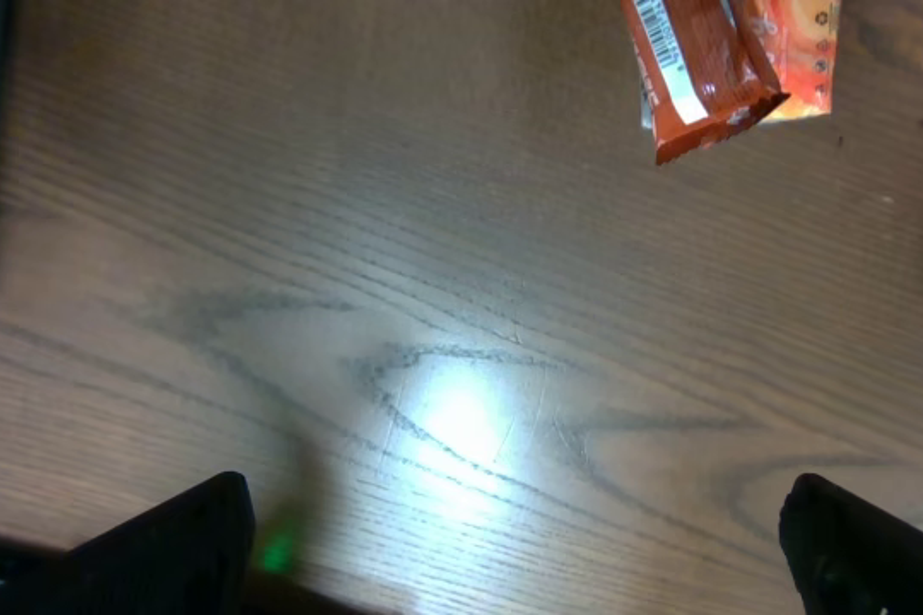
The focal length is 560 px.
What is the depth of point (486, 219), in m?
0.264
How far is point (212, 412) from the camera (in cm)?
29.5
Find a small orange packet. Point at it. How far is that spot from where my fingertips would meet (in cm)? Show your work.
Where the fingertips would meet: at (509, 505), depth ~ 9.5 cm
Small orange packet: at (710, 82), depth ~ 20.0 cm
Forward = object depth - fingertip depth = 20.0 - 9.5 = 10.5 cm
Right of the fingertips ~ 7.2 cm
Down from the fingertips ~ -11.6 cm
Distance = sqrt(forward**2 + right**2 + down**2) = sqrt(10.5**2 + 7.2**2 + (-11.6)**2) = 17.2 cm
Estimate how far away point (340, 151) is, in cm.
25.4
